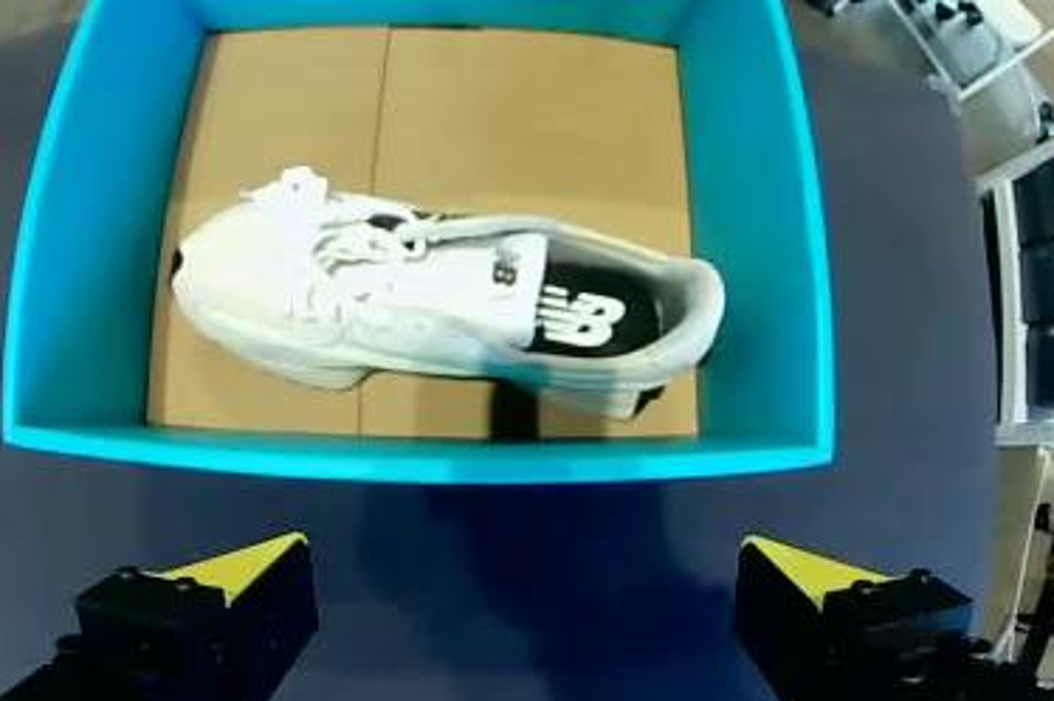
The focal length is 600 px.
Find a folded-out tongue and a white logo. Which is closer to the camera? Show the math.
Folded-out tongue: at (483, 285), depth ≈ 25.7 cm
White logo: at (584, 316), depth ≈ 32.1 cm
Comparison: 25.7 < 32.1
Closer: folded-out tongue
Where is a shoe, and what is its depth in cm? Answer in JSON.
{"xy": [322, 285], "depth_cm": 26.4}
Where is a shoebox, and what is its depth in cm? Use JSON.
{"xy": [404, 26], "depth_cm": 37.7}
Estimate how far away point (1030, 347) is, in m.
1.179
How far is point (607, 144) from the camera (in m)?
0.383
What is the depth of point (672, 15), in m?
0.364
